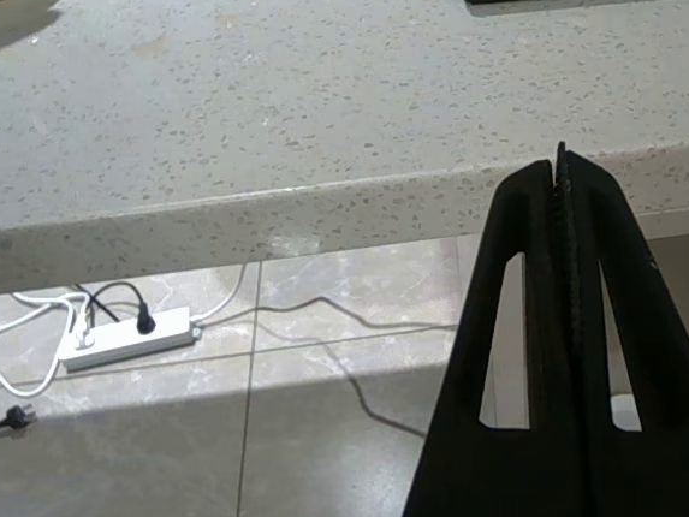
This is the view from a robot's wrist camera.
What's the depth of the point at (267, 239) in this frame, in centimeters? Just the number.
34.6
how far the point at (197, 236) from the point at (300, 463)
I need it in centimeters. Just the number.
98.4
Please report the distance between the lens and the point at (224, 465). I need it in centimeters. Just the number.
129.4
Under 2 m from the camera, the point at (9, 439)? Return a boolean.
true
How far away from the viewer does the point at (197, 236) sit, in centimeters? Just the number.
34.4
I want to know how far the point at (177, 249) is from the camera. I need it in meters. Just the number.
0.349
